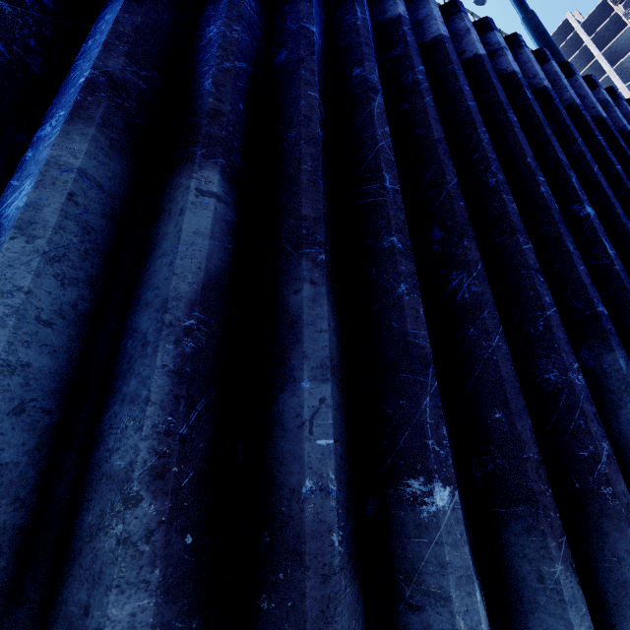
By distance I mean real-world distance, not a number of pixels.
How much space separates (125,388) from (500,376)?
1587 millimetres

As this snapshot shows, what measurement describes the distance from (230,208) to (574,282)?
7.52 feet

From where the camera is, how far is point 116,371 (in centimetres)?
107

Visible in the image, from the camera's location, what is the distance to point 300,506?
3.27 ft

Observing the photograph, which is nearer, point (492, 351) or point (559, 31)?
point (492, 351)

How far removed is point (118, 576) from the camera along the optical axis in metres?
0.78

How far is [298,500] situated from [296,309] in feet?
2.23

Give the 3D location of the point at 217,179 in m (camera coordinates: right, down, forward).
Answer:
(-0.44, -0.60, 1.41)

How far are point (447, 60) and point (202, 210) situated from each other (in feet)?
10.3

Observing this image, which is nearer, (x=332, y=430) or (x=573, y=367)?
(x=332, y=430)

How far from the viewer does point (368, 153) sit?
77.5 inches

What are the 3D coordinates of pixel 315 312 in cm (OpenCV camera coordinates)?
(0, -1, 130)

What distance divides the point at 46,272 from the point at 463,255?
6.30 feet

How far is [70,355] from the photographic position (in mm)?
1038

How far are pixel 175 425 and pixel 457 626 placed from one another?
3.57 feet

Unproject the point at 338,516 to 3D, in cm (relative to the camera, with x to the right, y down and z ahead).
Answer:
(8, 65, 102)

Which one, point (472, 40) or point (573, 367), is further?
point (472, 40)

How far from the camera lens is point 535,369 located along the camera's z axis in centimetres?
176

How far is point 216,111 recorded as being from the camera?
62.4 inches

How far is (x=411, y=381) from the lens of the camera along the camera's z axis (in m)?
1.34

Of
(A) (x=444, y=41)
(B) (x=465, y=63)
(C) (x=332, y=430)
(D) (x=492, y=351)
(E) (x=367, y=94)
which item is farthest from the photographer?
(B) (x=465, y=63)

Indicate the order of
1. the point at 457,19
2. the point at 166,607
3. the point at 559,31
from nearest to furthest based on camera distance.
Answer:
the point at 166,607 → the point at 457,19 → the point at 559,31

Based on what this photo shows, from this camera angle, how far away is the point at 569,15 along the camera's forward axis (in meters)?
50.5
